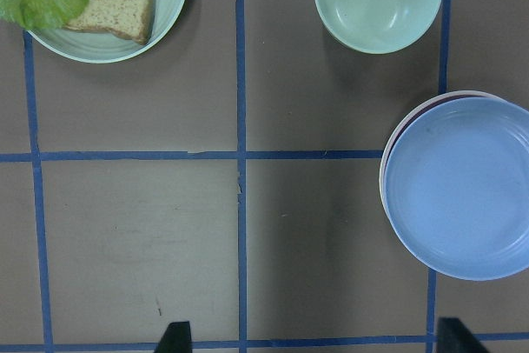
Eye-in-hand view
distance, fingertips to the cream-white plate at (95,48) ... 42cm
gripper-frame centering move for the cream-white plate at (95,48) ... left by 22cm, up by 18cm
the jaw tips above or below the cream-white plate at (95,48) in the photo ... below
